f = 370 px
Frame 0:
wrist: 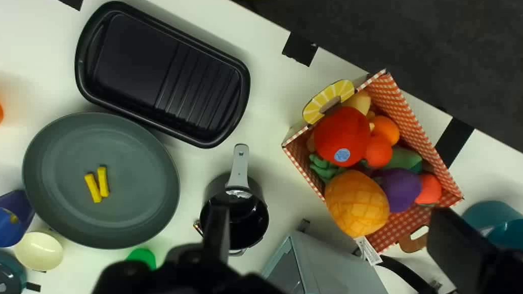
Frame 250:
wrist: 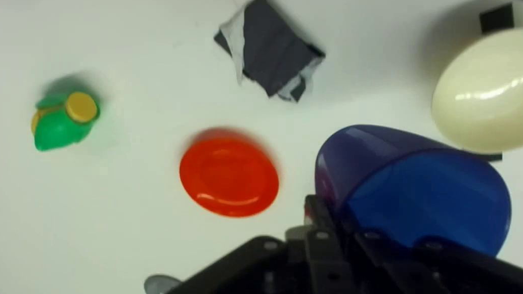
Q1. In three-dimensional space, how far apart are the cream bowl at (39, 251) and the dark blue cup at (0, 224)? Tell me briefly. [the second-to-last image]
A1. Estimated: 10.3 centimetres.

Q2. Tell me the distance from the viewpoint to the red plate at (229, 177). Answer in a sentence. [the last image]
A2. Its depth is about 35.2 centimetres.

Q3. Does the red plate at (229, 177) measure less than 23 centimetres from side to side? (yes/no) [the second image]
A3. yes

